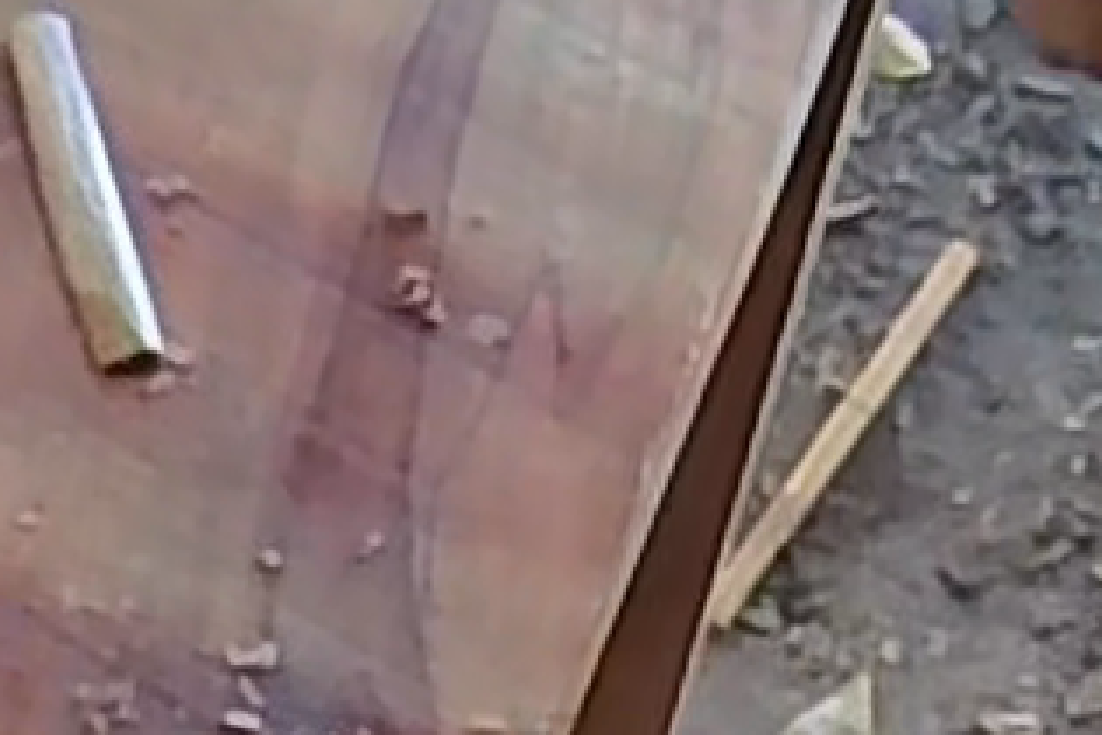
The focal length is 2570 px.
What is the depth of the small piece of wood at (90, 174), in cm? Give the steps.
Opposite edges: (26, 14), (134, 374)
Actual size ≈ 6.5 cm
Size in pixels = √((134 − 26)² + (374 − 14)²) = 376 px
Depth = focal length × actual size ÷ size in pixels = 2570 × 6.5 ÷ 376 = 44.4 cm
